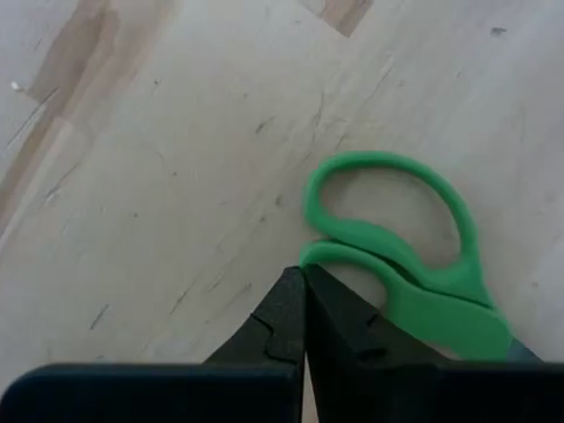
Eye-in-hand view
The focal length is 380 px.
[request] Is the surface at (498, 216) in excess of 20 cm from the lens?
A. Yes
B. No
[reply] B
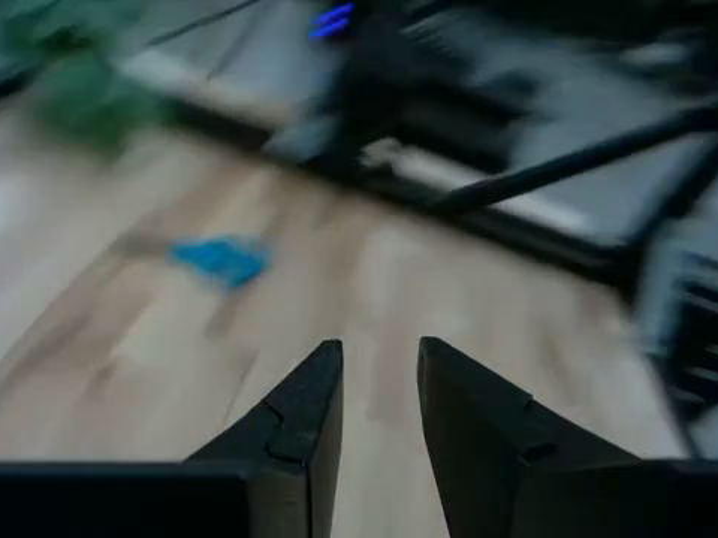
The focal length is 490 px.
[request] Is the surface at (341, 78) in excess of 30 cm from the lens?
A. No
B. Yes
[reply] B
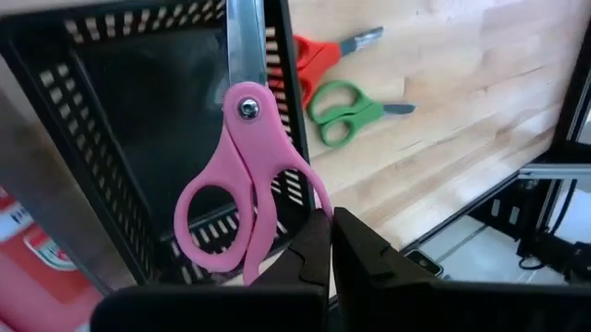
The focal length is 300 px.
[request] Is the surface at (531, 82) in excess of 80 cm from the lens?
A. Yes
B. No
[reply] B
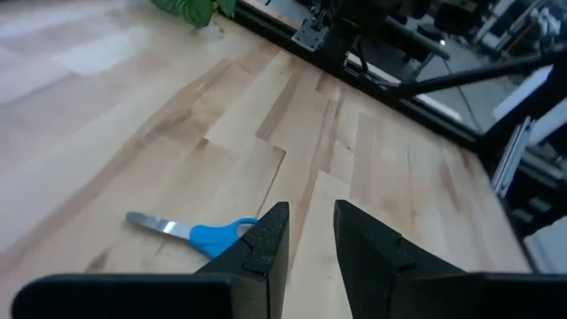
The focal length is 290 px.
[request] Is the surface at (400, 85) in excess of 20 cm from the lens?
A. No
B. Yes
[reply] B
